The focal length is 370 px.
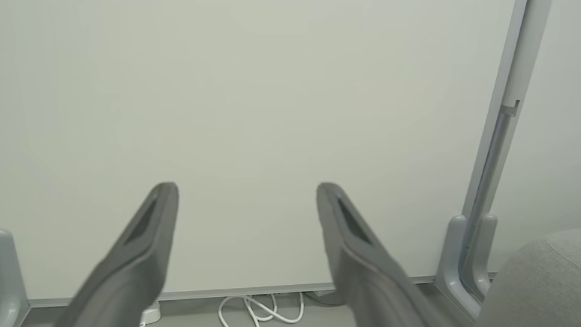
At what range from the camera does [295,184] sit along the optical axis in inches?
29.38

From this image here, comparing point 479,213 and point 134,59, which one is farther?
point 479,213

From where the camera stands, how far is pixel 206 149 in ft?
2.233

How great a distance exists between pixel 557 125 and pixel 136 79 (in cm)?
87.6

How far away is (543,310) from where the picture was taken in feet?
1.755

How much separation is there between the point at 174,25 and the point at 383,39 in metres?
0.373

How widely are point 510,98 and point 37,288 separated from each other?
105.3cm

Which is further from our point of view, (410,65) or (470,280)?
(470,280)

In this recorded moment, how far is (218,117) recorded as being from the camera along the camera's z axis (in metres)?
0.666

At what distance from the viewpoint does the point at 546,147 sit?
84.9 cm

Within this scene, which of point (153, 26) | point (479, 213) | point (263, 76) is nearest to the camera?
point (153, 26)

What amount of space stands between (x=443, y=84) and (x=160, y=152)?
1.843ft

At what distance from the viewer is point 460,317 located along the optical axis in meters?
0.878

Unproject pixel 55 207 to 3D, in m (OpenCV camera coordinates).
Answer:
(-0.444, 0.082, 0.655)

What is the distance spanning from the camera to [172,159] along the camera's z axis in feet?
2.208

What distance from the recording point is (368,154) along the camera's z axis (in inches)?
29.92

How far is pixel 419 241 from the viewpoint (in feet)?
2.844

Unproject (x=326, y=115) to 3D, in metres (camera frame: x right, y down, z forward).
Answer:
(0.068, -0.093, 0.711)

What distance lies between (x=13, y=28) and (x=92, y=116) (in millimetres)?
179

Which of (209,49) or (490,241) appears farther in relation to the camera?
(490,241)

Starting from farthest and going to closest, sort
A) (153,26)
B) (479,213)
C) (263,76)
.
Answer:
(479,213) > (263,76) > (153,26)

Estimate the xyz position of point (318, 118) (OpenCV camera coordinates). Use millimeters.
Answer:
(54, -87, 710)

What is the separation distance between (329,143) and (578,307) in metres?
0.446
